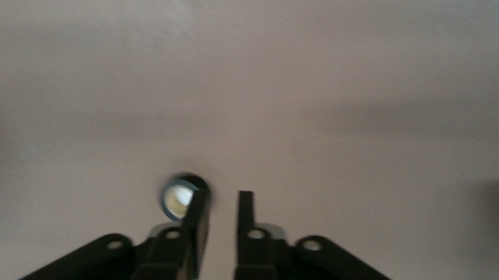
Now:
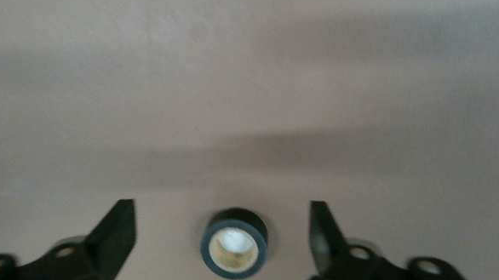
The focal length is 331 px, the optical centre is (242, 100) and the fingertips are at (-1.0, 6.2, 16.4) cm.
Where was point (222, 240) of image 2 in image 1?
[176, 195]
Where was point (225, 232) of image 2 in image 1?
[177, 189]
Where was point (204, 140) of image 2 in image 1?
[168, 110]
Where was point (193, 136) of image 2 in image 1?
[160, 106]
